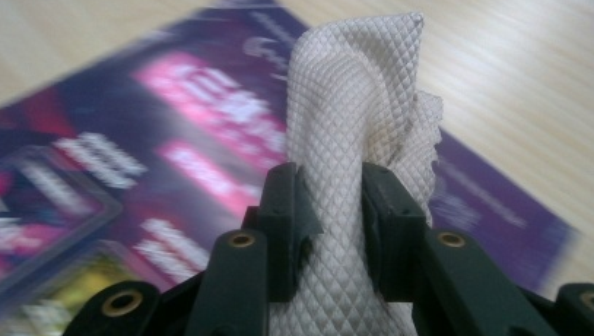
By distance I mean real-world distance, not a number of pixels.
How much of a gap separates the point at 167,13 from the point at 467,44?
6.67 inches

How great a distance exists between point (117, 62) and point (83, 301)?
97 mm

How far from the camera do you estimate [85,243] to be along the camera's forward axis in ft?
0.331

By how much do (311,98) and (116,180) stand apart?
0.075 meters

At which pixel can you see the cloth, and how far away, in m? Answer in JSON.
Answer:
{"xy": [353, 108], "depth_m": 0.089}

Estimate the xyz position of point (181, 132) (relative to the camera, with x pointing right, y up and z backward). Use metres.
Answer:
(-0.045, 0.014, -0.125)

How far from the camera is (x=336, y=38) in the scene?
104mm

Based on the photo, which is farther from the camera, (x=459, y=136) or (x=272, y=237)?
(x=459, y=136)

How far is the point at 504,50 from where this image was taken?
0.600 ft

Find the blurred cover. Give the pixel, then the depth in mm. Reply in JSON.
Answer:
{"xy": [97, 174], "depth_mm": 113}

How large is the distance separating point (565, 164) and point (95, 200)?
7.77 inches

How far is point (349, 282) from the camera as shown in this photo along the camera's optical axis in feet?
0.237

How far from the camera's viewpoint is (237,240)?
0.219 feet

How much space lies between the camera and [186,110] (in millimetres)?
130

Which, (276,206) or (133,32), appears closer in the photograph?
(276,206)

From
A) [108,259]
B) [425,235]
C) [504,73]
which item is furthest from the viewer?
[504,73]

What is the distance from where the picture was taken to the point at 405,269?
0.071 m

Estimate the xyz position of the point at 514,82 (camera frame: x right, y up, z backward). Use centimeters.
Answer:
(11.7, 4.6, -17.0)

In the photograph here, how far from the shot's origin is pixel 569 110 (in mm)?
164
